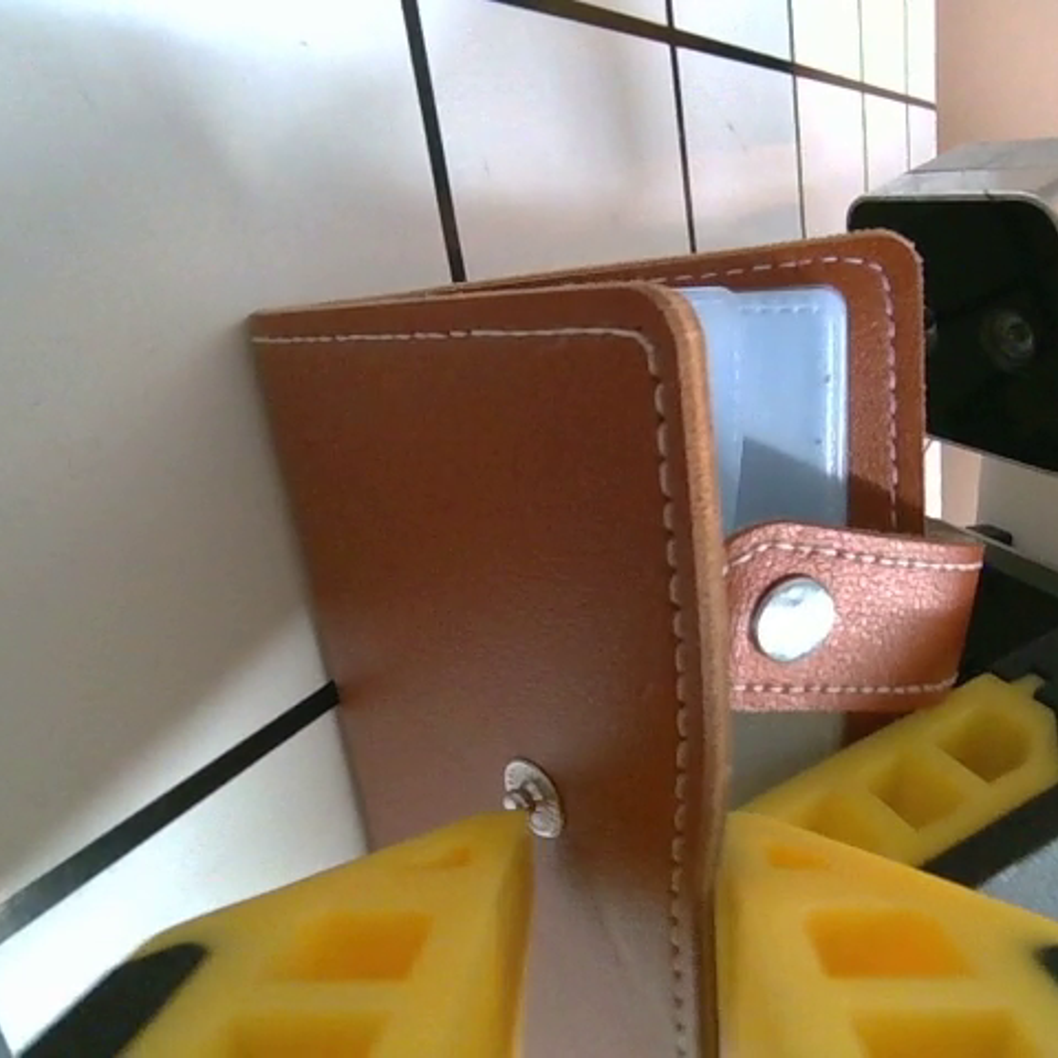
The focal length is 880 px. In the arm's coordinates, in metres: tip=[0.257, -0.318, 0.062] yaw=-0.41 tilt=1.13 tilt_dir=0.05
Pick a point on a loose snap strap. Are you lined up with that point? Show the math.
Loose snap strap: pixel (834, 616)
Where the gripper would land if lowered straight down: (275, 776)
Gap right in the image ≈ 0.012 m
Gap up in the image ≈ 0.026 m
Image right, in the arm's axes = (cos(yaw), sin(yaw)) = (cos(-0.41), sin(-0.41)) = (0.917, -0.399)
Image up, in the arm's axes = (-sin(yaw), cos(yaw)) = (0.399, 0.917)
Move = gap right × image right + gap up × image up = 0.012 × (0.917, -0.399) + 0.026 × (0.399, 0.917) = (0.021, 0.019) m
New position = tip + move = (0.257, -0.318) + (0.021, 0.019) = (0.278, -0.299) m
Length of the move = √(0.021² + 0.019²) = 0.028 m
Lined up (within 0.02 m)? 0.028 ≥ 0.02, so no
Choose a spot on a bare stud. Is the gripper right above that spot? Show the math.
Bare stud: pixel (534, 799)
Where the gripper would land if lowered straight down: (275, 776)
Gap right in the image ≈ -0.004 m
Gap up in the image ≈ 0.006 m, after correcting for the viewing angle (in raw pixels, the point is below the landing spot)
Image right, in the arm's axes = (cos(yaw), sin(yaw)) = (cos(-0.41), sin(-0.41)) = (0.917, -0.399)
Image up, in the arm's axes = (-sin(yaw), cos(yaw)) = (0.399, 0.917)
Move = gap right × image right + gap up × image up = -0.004 × (0.917, -0.399) + 0.006 × (0.399, 0.917) = (-0.001, 0.007) m
New position = tip + move = (0.257, -0.318) + (-0.001, 0.007) = (0.256, -0.311) m
Length of the move = √((-0.001)² + 0.007²) = 0.007 m
Lined up (within 0.02 m)? 0.007 < 0.02, so yes
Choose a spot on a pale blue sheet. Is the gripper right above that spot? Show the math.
Pale blue sheet: pixel (792, 408)
Where the gripper would land if lowered straight down: (275, 776)
Gap right in the image ≈ 0.010 m
Gap up in the image ≈ 0.048 m
Image right, in the arm's axes = (cos(yaw), sin(yaw)) = (cos(-0.41), sin(-0.41)) = (0.917, -0.399)
Image up, in the arm's axes = (-sin(yaw), cos(yaw)) = (0.399, 0.917)
Move = gap right × image right + gap up × image up = 0.010 × (0.917, -0.399) + 0.048 × (0.399, 0.917) = (0.028, 0.040) m
New position = tip + move = (0.257, -0.318) + (0.028, 0.040) = (0.285, -0.278) m
Length of the move = √(0.028² + 0.040²) = 0.049 m
Lined up (within 0.02 m)? 0.049 ≥ 0.02, so no
